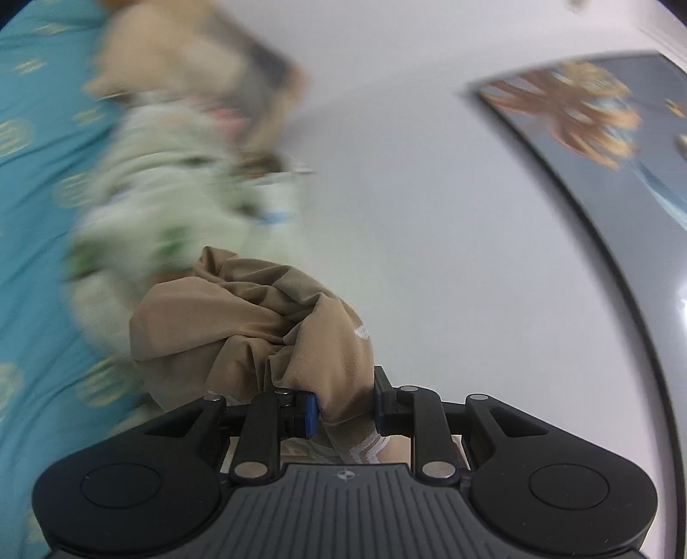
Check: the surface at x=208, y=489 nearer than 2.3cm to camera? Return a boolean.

false

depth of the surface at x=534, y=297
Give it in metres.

I'd estimate 0.367m.

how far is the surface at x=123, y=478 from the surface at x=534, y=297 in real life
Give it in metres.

~0.436m

